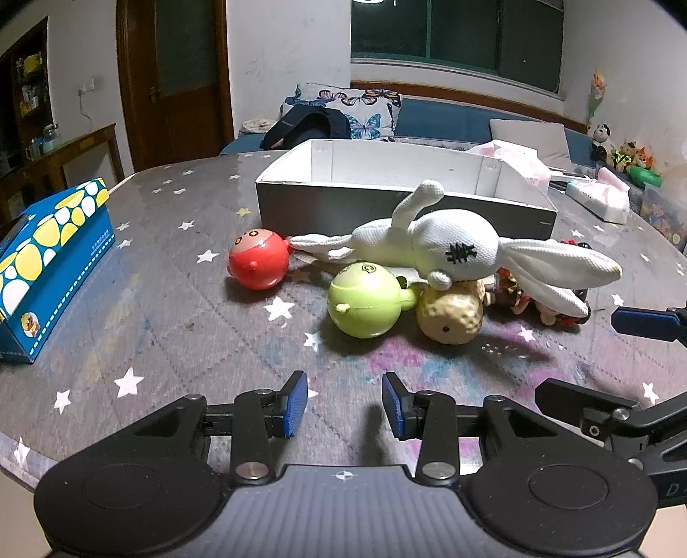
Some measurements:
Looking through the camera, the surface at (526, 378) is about 0.191 m away.
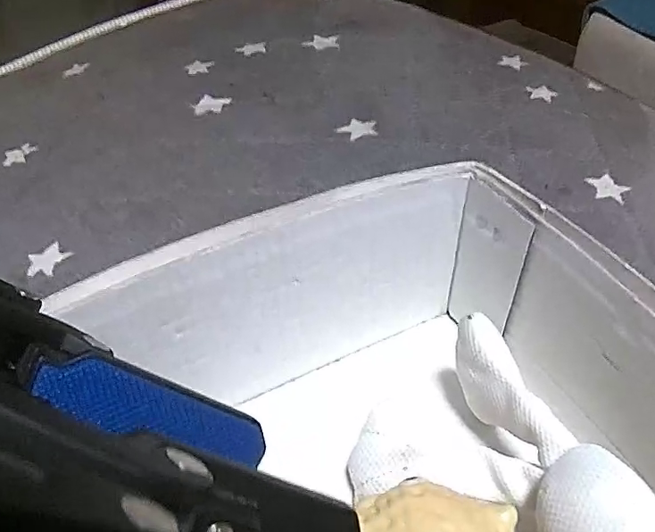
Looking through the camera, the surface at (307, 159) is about 0.355 m away.
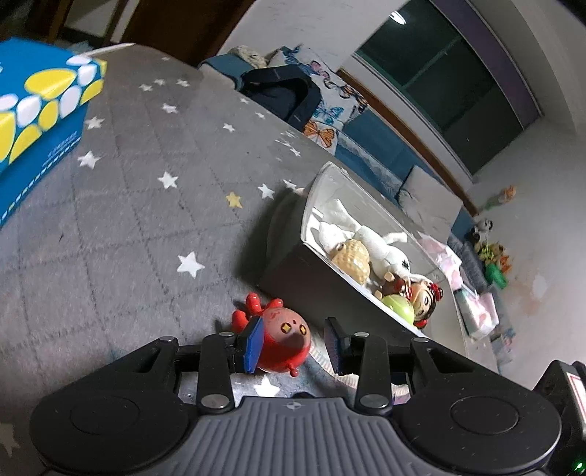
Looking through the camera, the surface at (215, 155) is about 0.320 m away.
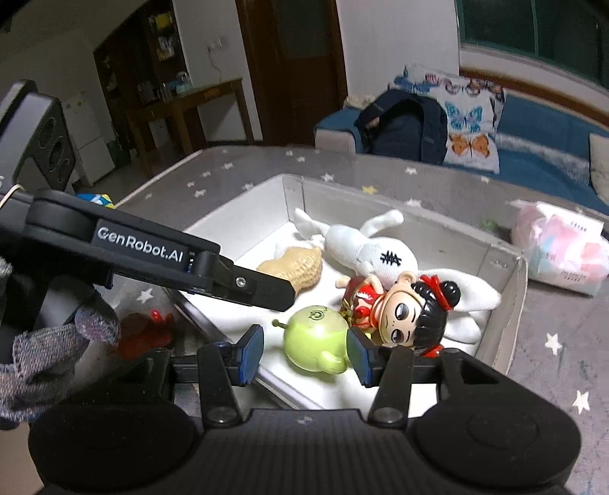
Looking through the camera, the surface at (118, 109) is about 3.073 m away.
